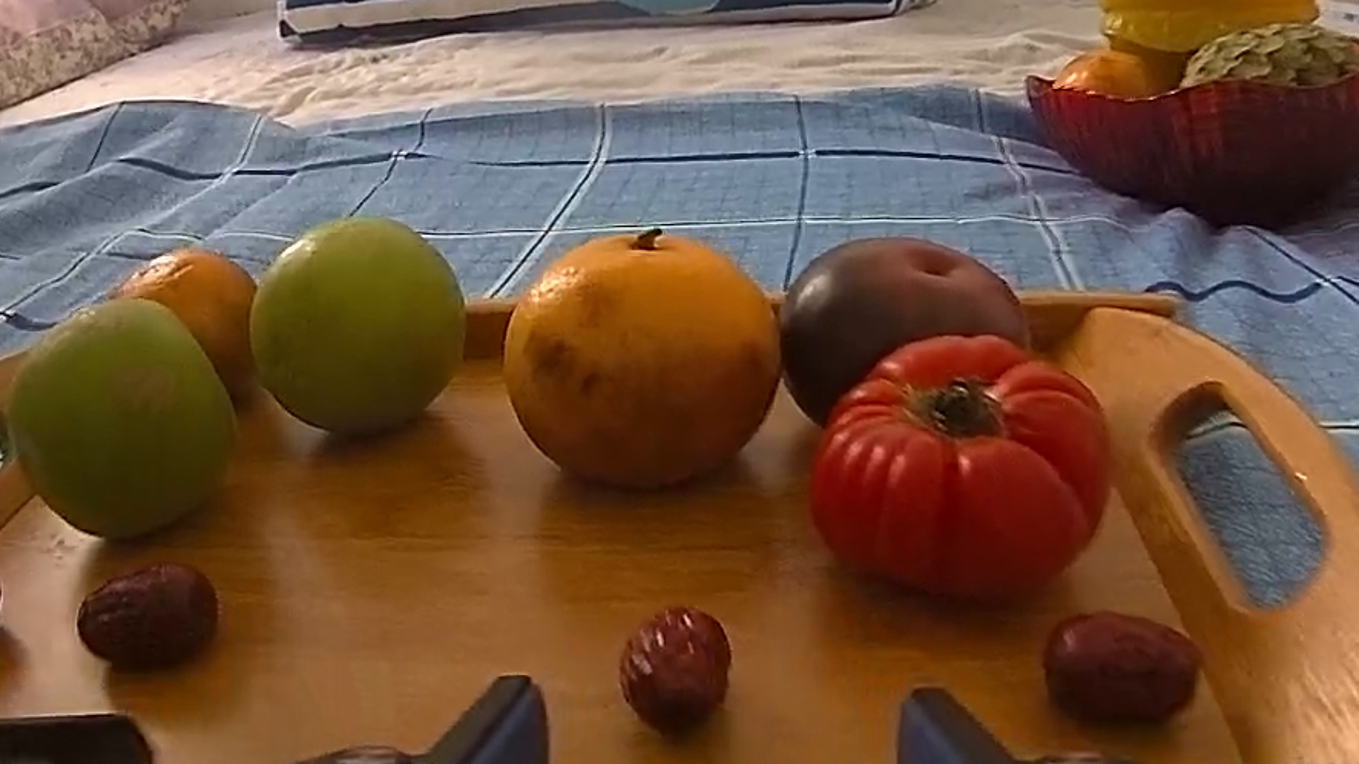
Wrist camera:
Input: In this photo, which way should my eyes move to go from the larger orange near (641,359) to the tomato near (956,477), left or right?
Options: left | right
Output: right
Input: Suppose the tomato near (956,477) and the larger orange near (641,359) swapped positions. From the camera's view, which side of the larger orange near (641,359) would the tomato near (956,477) sit on, right or left?
Options: right | left
Output: left
